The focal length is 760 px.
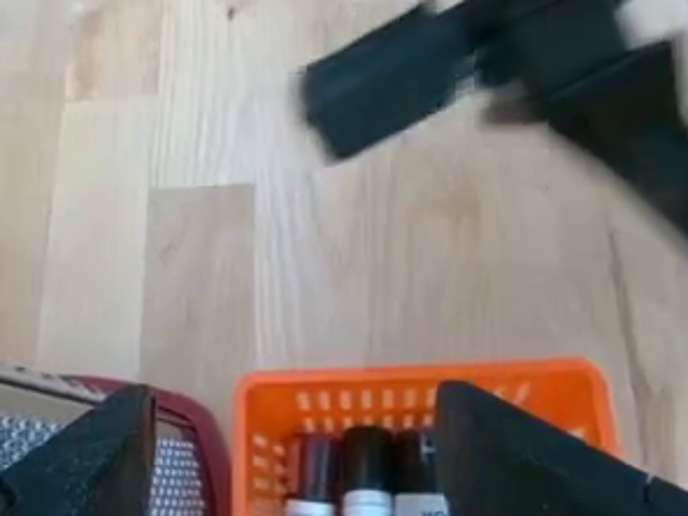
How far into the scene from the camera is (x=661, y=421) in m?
0.287

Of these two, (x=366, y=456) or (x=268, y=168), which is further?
(x=268, y=168)

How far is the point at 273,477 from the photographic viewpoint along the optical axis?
25.7cm

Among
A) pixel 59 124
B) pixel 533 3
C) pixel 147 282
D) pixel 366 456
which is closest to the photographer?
pixel 533 3

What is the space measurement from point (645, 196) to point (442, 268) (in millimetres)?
133

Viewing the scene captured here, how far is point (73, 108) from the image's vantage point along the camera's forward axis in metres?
0.349

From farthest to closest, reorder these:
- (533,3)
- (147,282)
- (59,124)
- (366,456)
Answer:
(59,124)
(147,282)
(366,456)
(533,3)

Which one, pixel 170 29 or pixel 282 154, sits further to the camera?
pixel 170 29

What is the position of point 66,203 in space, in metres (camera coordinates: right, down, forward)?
(-0.127, -0.025, 0.330)

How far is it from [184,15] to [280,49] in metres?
0.054

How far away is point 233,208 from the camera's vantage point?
1.068ft

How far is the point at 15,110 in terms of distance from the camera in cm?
35.1

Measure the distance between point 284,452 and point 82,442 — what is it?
195 millimetres

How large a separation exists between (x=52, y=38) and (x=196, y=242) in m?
0.142

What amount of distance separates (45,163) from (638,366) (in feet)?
0.867

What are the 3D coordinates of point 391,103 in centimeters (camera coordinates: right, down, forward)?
(0.9, -3.1, 15.4)

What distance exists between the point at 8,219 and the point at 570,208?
0.243 meters

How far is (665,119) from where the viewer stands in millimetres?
172

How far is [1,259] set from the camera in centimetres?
32.1

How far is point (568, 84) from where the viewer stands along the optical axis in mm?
160

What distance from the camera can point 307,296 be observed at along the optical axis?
310mm

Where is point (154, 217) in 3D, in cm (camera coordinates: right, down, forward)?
(-8.4, -1.8, 32.6)

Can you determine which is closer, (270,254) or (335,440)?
(335,440)
